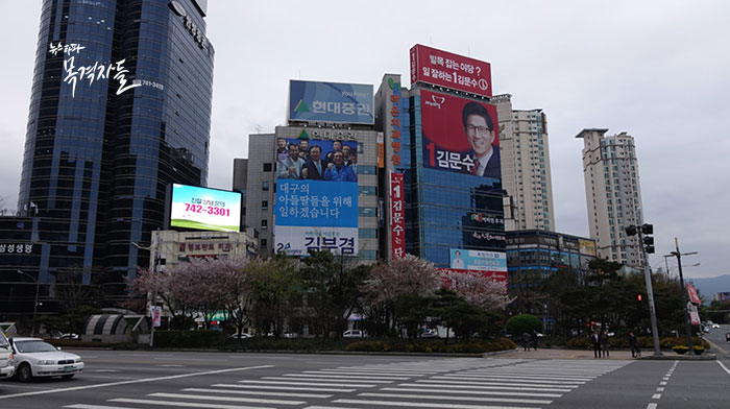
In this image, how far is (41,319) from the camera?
179 feet

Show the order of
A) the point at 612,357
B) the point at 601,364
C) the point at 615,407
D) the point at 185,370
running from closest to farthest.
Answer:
1. the point at 615,407
2. the point at 185,370
3. the point at 601,364
4. the point at 612,357

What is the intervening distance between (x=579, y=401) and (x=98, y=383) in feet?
44.9

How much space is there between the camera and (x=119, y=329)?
44812 mm

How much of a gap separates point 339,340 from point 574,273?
41.3m

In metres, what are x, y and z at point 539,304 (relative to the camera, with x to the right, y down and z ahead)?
(24.01, 13.69, 70.69)

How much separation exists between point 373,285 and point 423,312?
35.2ft

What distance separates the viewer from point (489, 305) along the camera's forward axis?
2051 inches

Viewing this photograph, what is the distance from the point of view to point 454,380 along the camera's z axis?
54.1 feet

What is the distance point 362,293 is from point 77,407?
35.9 metres

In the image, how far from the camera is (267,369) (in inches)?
811

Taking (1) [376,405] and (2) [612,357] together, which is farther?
(2) [612,357]

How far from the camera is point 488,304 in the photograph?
170 ft

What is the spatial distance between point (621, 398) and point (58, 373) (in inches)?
634

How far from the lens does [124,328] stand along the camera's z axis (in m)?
45.2

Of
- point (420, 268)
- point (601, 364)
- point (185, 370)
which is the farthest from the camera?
point (420, 268)

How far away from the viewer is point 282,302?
43.8m

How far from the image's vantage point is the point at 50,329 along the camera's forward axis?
5659 cm

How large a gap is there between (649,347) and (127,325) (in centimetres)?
4215

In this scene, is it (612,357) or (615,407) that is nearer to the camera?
(615,407)

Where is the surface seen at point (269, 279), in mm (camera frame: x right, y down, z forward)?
(-8204, 6411, 44219)

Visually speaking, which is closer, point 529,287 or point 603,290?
point 603,290

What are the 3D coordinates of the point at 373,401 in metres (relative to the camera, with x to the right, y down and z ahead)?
(0.21, 4.59, 12.02)
